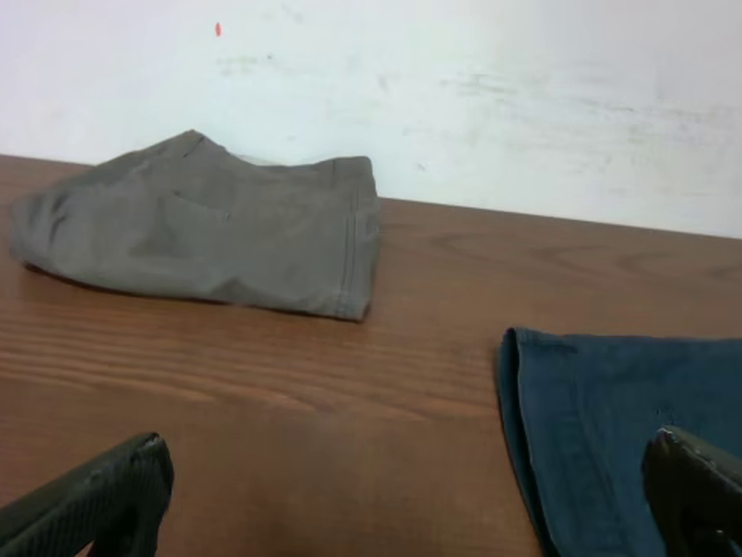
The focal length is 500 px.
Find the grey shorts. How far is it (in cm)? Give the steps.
Pixel: (204, 225)
Endpoints: (26, 195), (379, 238)
Span in pixels = √((379 − 26)² + (238 − 195)²) = 356 px
Actual span ≈ 28.8 cm
Distance from the camera = focal length × actual span ÷ span in pixels = 500 × 28.8 ÷ 356 = 40.4 cm
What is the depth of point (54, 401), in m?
0.294
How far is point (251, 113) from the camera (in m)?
0.553
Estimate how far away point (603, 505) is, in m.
0.270
